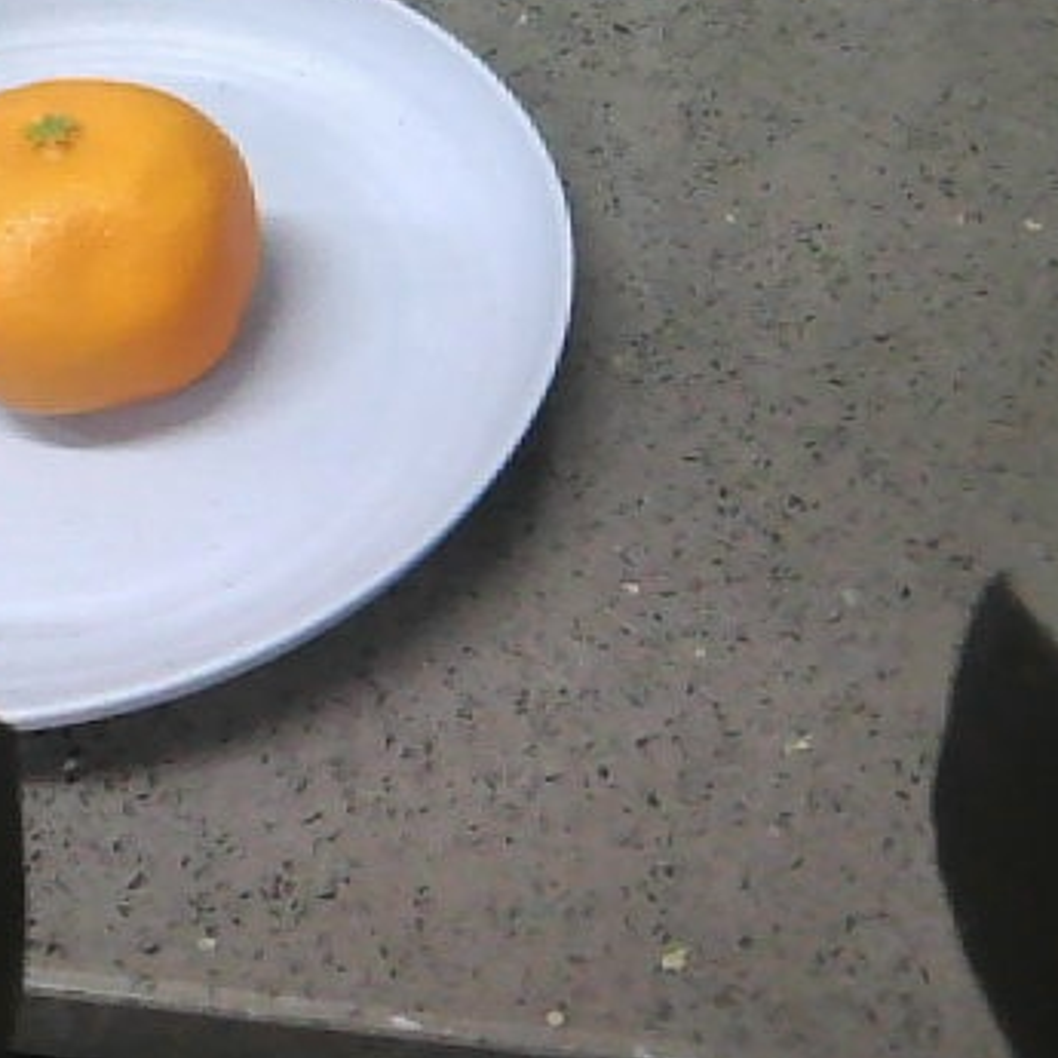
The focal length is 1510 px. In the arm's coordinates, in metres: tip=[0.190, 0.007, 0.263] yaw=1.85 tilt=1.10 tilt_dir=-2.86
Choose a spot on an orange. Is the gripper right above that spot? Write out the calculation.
Orange: at (75, 213)
Where the gripper would land: below the picture
Offset right in the picture ≈ -0.077 m
Offset up in the picture ≈ 0.172 m
Picture right, in the arm's axes = (cos(yaw), sin(yaw)) = (cos(1.85), sin(1.85)) = (-0.276, 0.961)
Picture up, in the arm's axes = (-sin(yaw), cos(yaw)) = (-0.961, -0.276)
Move = offset right · picture right + offset up · picture up = -0.077 · (-0.276, 0.961) + 0.172 · (-0.961, -0.276) = (-0.144, -0.121) m
New position = tip + move = (0.190, 0.007) + (-0.144, -0.121) = (0.046, -0.114) m
Length of the move = √((-0.144)² + (-0.121)²) = 0.188 m
Lined up (within 0.02 m)? 0.188 ≥ 0.02, so no
